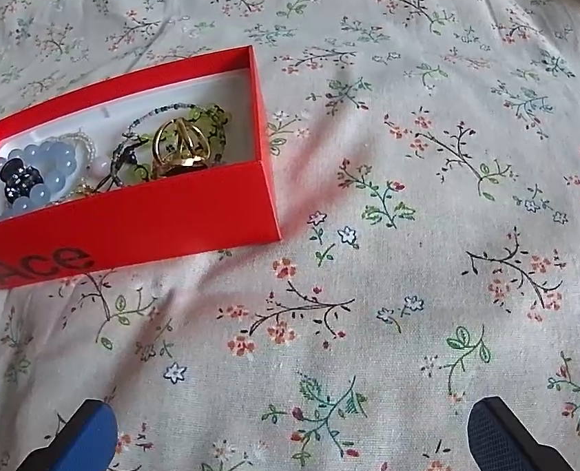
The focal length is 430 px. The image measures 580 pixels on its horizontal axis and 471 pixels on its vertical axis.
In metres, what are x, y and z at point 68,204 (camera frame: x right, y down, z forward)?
(-0.096, -0.015, 0.168)

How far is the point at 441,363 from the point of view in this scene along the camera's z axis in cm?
17.2

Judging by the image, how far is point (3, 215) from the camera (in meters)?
0.190

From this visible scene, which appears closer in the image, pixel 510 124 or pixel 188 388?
pixel 188 388

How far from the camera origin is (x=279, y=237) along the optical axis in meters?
0.210

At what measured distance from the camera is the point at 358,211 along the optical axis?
0.705 ft

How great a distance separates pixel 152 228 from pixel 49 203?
6.3cm

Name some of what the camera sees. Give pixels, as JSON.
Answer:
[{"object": "pale blue bead bracelet", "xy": [43, 193]}]

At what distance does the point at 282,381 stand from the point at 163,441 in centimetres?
5.9

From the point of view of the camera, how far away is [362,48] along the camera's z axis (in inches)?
12.26

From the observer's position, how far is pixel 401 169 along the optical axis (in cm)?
23.1

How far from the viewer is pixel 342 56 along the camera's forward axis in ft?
0.972

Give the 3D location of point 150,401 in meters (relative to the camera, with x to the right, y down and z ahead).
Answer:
(-0.063, 0.072, 0.172)

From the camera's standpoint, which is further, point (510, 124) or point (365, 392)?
point (510, 124)

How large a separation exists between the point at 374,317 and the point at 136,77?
18.2cm

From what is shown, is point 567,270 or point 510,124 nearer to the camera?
point 567,270

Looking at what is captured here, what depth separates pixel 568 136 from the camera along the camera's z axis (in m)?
0.240

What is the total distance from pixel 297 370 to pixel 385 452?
52mm
